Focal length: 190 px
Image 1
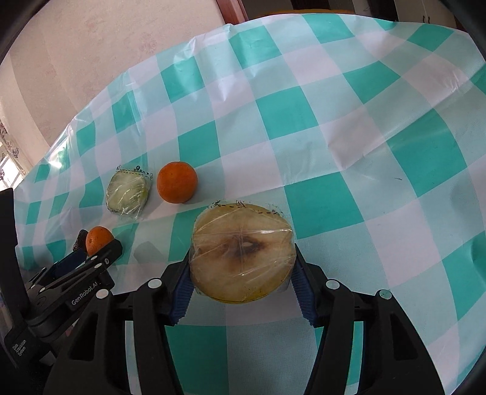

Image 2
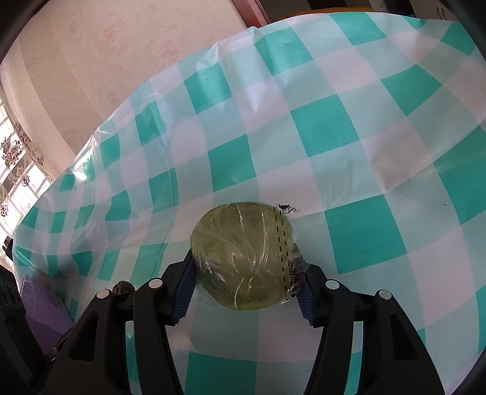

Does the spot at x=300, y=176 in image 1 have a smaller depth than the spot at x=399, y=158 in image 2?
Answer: Nope
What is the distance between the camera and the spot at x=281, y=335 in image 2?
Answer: 98 millimetres
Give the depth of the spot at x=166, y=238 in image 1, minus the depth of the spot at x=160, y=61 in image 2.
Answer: -300 millimetres
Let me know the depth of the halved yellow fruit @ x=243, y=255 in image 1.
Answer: 98 millimetres
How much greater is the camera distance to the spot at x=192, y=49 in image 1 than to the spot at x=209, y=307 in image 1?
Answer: 74 millimetres
